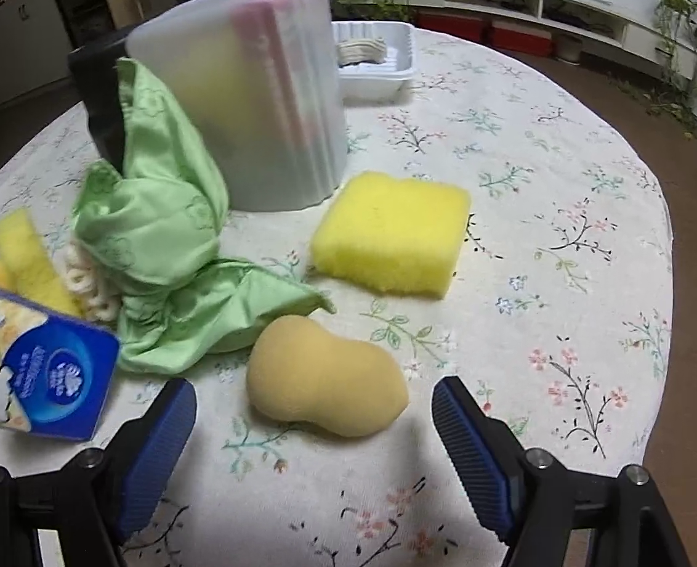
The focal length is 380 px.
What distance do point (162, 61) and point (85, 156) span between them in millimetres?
214

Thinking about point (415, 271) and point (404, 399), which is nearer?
point (404, 399)

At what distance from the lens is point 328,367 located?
123 mm

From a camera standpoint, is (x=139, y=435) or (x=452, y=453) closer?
(x=139, y=435)

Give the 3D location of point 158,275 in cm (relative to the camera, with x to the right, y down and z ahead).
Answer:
(-6.9, -0.3, 12.5)

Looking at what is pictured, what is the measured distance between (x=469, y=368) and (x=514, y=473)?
83mm

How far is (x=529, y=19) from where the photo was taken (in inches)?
53.90

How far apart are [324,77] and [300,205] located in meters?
0.075

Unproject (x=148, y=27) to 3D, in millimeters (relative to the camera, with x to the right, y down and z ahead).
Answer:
(-98, -132, 139)

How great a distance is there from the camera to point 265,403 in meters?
0.124

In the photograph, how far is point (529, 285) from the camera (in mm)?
177

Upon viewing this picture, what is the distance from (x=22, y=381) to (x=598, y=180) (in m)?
0.345

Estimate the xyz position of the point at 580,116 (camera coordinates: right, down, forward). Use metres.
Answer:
(0.225, -0.157, 0.285)

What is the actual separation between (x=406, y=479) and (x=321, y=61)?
19.3cm

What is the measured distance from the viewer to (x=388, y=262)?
163mm

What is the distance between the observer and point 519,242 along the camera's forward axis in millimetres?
193

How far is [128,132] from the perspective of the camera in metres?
0.124

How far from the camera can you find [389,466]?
130 millimetres

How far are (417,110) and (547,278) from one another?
0.181 m

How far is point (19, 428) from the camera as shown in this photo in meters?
0.094

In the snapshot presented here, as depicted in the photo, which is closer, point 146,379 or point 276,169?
point 146,379

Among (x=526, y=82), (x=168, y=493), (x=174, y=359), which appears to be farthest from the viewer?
(x=526, y=82)

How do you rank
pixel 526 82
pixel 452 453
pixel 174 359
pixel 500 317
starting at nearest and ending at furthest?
pixel 452 453, pixel 174 359, pixel 500 317, pixel 526 82
